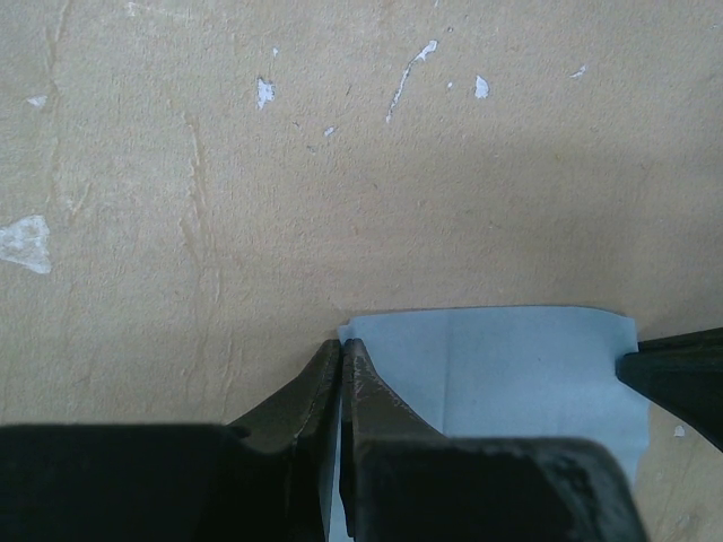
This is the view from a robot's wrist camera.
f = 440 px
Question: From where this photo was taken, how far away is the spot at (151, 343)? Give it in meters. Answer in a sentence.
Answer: Measured from the camera, the spot at (151, 343) is 0.142 meters away.

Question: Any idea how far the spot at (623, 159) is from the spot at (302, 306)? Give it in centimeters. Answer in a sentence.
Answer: The distance of the spot at (623, 159) from the spot at (302, 306) is about 12.8 centimeters.

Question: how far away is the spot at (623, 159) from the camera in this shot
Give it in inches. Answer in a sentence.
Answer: The depth of the spot at (623, 159) is 6.3 inches.

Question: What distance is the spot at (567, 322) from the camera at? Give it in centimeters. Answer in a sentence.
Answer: The distance between the lens and the spot at (567, 322) is 16.6 centimeters.

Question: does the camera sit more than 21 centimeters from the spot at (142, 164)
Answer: no

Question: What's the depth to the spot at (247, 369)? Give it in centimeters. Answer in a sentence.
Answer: The spot at (247, 369) has a depth from the camera of 14.9 centimeters.

